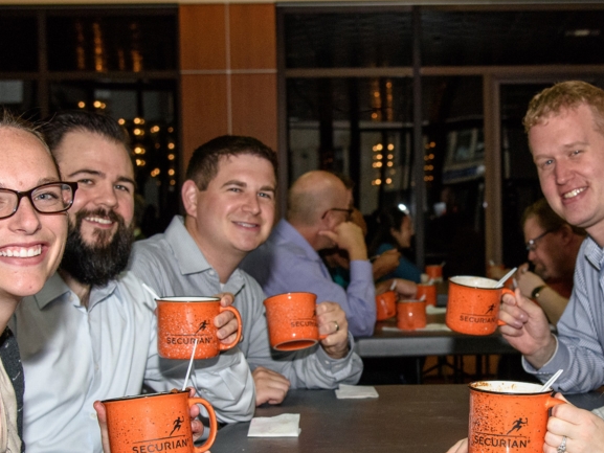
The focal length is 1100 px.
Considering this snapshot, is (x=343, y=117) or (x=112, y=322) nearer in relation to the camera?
(x=112, y=322)

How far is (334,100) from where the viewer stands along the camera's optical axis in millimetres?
8759

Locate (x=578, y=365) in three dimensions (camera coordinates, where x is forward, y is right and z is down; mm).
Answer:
(2706, 697, 350)

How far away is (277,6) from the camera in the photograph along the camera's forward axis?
8.67 metres

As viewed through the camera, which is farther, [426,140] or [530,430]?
[426,140]

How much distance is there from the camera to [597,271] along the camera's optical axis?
2778mm

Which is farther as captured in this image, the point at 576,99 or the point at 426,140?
the point at 426,140

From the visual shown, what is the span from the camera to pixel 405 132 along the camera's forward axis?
872cm

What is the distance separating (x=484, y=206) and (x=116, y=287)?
6567 mm

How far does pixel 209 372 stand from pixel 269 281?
195 cm

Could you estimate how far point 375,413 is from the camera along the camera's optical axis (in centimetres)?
224

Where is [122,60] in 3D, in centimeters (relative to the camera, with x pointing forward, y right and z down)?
(884, -139, -129)

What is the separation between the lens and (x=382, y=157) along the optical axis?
346 inches

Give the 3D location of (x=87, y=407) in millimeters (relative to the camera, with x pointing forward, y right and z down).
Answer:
(2206, -428, 364)

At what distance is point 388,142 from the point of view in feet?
28.7

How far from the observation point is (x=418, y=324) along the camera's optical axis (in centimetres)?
399

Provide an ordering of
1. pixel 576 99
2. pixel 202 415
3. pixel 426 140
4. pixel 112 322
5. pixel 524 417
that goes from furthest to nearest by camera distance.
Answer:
pixel 426 140
pixel 576 99
pixel 112 322
pixel 202 415
pixel 524 417

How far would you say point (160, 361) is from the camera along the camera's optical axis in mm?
2481

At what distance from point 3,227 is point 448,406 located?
107 centimetres

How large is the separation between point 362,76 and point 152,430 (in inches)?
292

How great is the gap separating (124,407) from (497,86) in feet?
24.5

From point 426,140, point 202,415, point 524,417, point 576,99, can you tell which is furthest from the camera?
point 426,140

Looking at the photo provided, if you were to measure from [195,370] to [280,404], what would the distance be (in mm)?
282
